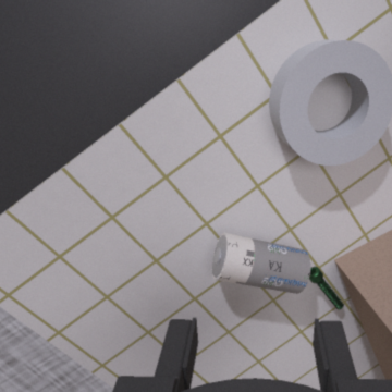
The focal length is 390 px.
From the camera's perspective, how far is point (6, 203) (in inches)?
38.70

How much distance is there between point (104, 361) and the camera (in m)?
0.249

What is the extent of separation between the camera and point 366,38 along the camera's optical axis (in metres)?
0.189

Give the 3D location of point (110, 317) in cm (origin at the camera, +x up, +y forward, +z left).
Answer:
(-7.1, 23.7, 4.9)

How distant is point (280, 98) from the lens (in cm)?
17.9

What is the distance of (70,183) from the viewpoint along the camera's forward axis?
204 mm

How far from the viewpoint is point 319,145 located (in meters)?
0.188

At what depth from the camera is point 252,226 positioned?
0.733ft

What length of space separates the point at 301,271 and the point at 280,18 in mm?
130

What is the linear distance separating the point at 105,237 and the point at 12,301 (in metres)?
0.063

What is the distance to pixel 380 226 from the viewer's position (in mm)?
232

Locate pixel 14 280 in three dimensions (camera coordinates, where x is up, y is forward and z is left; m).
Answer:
(-0.045, 0.222, 0.095)

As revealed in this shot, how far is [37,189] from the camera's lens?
0.204 metres

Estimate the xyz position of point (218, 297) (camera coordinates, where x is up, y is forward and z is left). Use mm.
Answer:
(-62, 240, -14)
